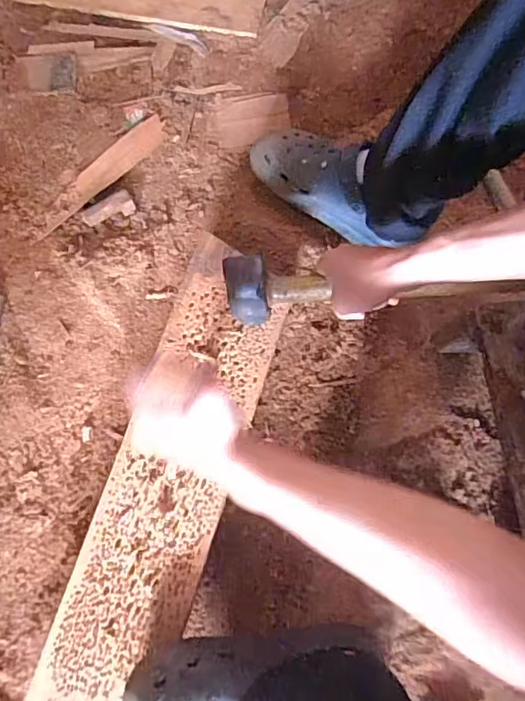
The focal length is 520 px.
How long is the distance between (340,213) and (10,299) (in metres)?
0.442

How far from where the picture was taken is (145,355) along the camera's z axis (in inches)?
25.91

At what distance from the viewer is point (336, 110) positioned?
762mm

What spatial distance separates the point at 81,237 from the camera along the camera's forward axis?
0.672 meters

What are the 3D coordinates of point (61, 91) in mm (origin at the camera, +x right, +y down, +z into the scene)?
(-309, -402, 708)

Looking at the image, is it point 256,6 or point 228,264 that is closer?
point 228,264

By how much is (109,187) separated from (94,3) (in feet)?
1.132

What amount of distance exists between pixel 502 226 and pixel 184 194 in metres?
0.418

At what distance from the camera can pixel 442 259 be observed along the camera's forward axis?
0.451 m

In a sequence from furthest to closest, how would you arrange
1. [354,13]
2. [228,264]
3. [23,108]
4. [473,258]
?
[354,13], [23,108], [228,264], [473,258]

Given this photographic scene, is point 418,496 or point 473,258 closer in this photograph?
point 418,496

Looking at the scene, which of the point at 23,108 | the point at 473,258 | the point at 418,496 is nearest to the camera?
the point at 418,496

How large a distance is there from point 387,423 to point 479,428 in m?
0.110

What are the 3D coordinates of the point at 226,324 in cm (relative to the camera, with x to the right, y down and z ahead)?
(-4.6, -3.9, 59.7)

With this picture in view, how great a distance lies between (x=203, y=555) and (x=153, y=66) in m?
0.667

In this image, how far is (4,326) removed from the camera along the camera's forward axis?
2.038 feet

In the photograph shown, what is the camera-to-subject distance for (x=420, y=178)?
567 millimetres

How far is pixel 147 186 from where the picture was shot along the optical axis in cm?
69.9

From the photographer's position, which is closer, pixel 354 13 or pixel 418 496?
pixel 418 496

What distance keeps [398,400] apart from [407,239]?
20.3 centimetres

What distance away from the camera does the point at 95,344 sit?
635 mm

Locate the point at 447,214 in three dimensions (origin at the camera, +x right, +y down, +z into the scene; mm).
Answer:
(255, -205, 744)

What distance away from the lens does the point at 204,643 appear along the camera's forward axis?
540mm
